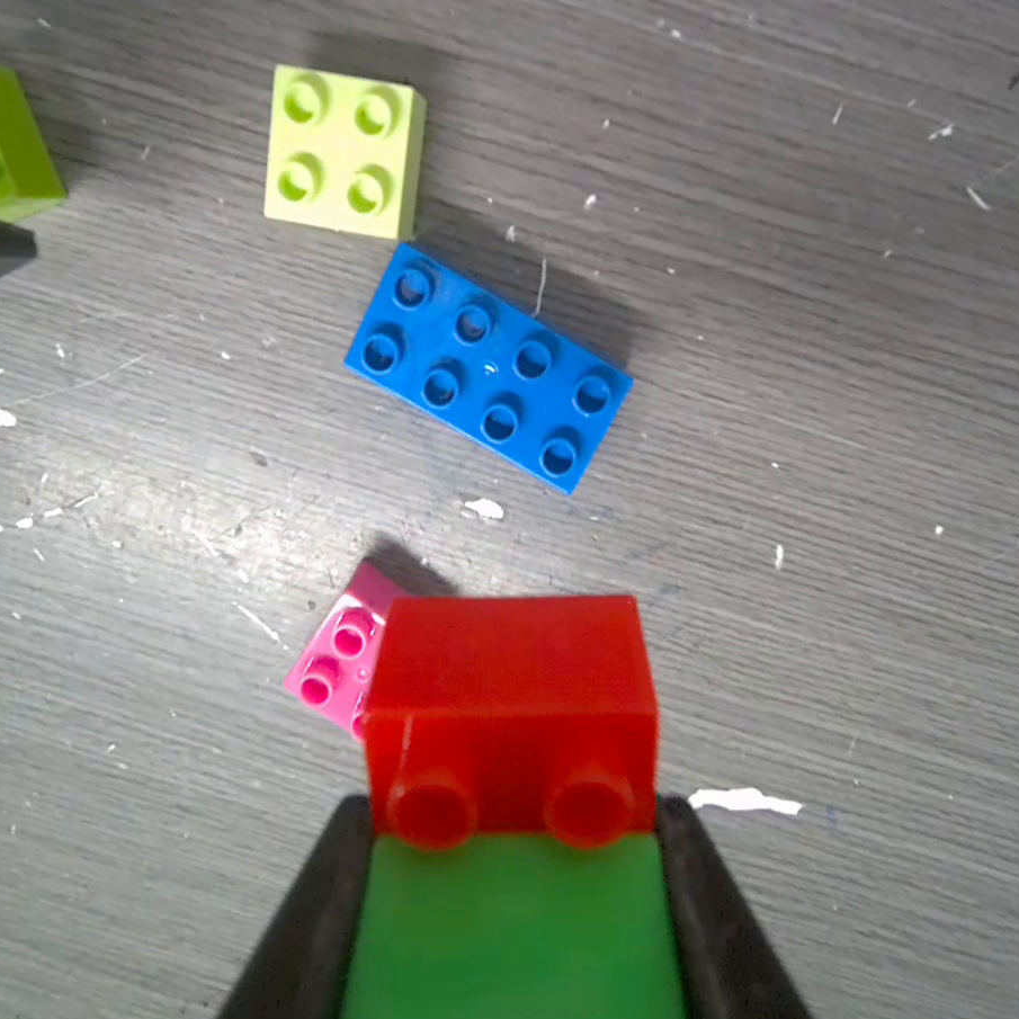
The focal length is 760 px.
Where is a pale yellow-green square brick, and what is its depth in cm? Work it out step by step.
Pixel: (345, 152)
Endpoints: (268, 143), (420, 165)
Size in the image = √((420 − 268)² + (165 − 143)²) = 154 px
Actual size ≈ 3.5 cm
Depth = focal length × actual size ÷ size in the image = 760 × 3.5 ÷ 154 = 17.3 cm
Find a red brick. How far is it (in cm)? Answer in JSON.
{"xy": [509, 694], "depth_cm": 7.8}
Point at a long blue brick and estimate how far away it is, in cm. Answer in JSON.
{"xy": [488, 371], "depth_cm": 18.0}
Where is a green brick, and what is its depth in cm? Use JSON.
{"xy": [509, 937], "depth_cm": 7.2}
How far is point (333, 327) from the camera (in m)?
0.201
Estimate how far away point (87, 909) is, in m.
0.242
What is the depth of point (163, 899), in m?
0.239
